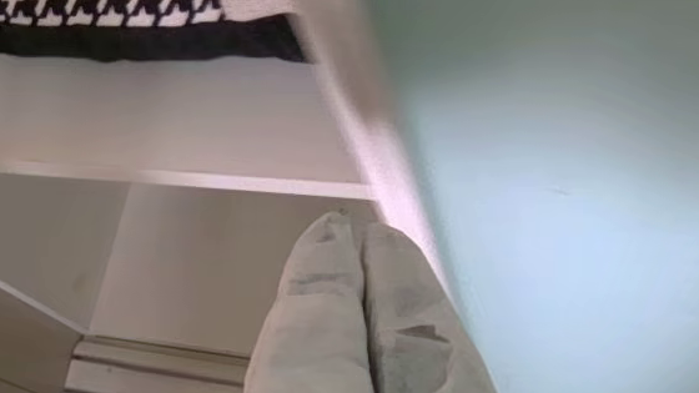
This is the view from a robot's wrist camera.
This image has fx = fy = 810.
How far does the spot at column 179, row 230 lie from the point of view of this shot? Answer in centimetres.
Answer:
Approx. 99.6 centimetres.
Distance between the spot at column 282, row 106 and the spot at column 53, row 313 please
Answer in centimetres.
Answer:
Approx. 54.5 centimetres.
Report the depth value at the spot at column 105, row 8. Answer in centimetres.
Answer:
Approx. 42.9 centimetres.
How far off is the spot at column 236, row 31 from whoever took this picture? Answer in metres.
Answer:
Approx. 0.419 metres.
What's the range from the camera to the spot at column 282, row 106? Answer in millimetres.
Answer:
Approx. 461 millimetres.
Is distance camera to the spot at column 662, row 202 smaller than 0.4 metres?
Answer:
Yes.
